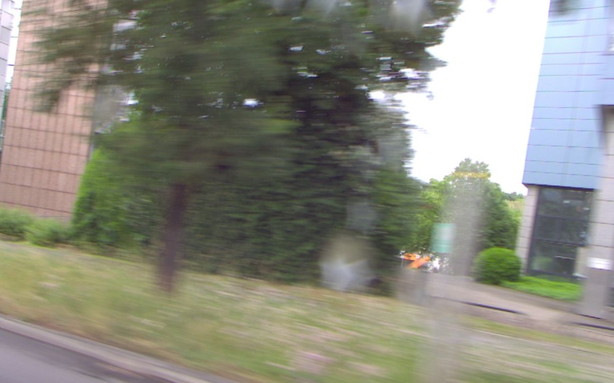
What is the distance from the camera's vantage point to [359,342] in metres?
6.30

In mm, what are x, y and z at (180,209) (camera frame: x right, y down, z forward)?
(-1741, 239, 7415)

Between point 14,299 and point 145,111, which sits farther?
point 14,299

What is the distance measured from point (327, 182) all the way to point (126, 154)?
6.70 metres

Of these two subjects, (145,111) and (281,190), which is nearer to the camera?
(145,111)

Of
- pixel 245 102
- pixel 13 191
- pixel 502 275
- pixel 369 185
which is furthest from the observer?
pixel 13 191

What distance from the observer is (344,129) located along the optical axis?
1321 centimetres

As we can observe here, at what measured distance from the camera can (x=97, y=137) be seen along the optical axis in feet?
21.4

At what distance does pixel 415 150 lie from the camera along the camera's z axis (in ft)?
50.0

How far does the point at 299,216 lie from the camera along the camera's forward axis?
13342 millimetres

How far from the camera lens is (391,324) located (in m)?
7.21

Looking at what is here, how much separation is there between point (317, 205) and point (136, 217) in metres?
5.67

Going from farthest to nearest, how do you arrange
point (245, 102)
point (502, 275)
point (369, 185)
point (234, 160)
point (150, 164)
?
point (502, 275) > point (369, 185) > point (234, 160) > point (150, 164) > point (245, 102)

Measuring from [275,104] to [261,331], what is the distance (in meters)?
2.42

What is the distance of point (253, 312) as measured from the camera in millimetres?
6569

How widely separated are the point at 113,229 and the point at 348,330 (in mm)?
11998

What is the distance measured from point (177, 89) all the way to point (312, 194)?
7297 mm

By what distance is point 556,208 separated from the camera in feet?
134

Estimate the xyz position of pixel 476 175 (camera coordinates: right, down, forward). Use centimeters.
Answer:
(147, -12, 497)

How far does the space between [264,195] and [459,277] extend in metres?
9.07

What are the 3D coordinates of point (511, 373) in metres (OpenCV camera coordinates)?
(1.90, 1.64, 5.17)

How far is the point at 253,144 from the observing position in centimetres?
623

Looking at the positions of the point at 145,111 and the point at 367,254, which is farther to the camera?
the point at 367,254
